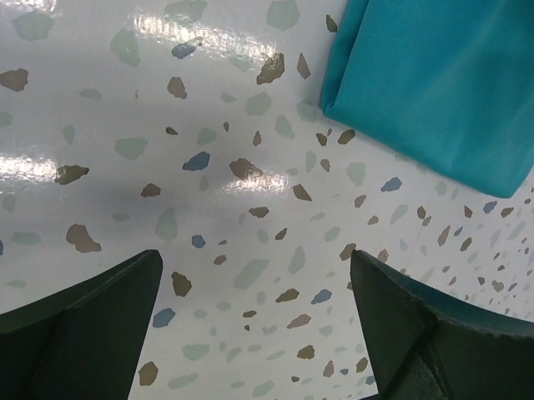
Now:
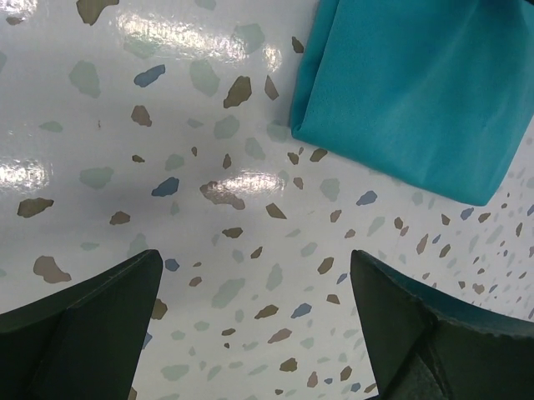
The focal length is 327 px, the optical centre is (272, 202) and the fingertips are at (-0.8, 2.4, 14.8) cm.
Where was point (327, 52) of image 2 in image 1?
[361, 32]
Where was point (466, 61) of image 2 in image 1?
[499, 44]
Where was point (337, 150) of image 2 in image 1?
[366, 133]
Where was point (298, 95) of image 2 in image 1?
[330, 74]
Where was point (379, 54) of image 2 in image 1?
[412, 36]
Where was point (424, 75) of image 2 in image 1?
[456, 57]
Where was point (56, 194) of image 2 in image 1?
[91, 162]
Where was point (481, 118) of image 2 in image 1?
[511, 107]
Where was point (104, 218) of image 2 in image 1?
[136, 190]
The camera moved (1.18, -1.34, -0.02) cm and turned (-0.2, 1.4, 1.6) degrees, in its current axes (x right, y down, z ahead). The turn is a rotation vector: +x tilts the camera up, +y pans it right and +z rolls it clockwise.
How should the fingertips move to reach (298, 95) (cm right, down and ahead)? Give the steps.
In image 1: (330, 74)
Lens distortion: small
With the camera's turn undone = (330, 74) rotated by (0.2, -1.4, -1.6) degrees = (318, 72)
Shift in y = 72 - 95 = -23 px
Pixels from centre = 72 - 202 = -130 px
Depth = (focal length * move down - pixels from centre * move ahead) / shift = (327 * (-1.34) - (-130) * (-0.02)) / (-23) = (-438.18 - 2.6) / (-23) = -440.78 / (-23) = 19.2 cm
Right of the camera = (x - centre x) * depth / focal length = (298 - 272) * 19.2 / 327 = 1.5 cm
Down from the camera = (y - centre y) * depth / focal length = (95 - 202) * 19.2 / 327 = -6.3 cm
From the fingertips = (right, down, depth) - fingertips = (1.5, -6.3, 19.2) - (-0.8, 2.4, 14.8) = (2.3, -8.7, 4.4) cm
Between the fingers? no
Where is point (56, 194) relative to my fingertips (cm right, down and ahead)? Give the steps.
In image 1: (91, 162)
Lens distortion: small
With the camera's turn undone = (91, 162) rotated by (0.2, -1.4, -1.6) degrees = (79, 166)
Shift in y = 166 - 194 = -28 px
Pixels from centre = 166 - 202 = -36 px
Depth = (focal length * move down - pixels from centre * move ahead) / shift = (327 * (-1.34) - (-36) * (-0.02)) / (-28) = (-438.18 - 0.72) / (-28) = -438.9 / (-28) = 15.7 cm
Right of the camera = (x - centre x) * depth / focal length = (56 - 272) * 15.7 / 327 = -10.4 cm
Down from the camera = (y - centre y) * depth / focal length = (194 - 202) * 15.7 / 327 = -0.4 cm
From the fingertips = (right, down, depth) - fingertips = (-10.4, -0.4, 15.7) - (-0.8, 2.4, 14.8) = (-9.6, -2.8, 0.9) cm
Between the fingers? no
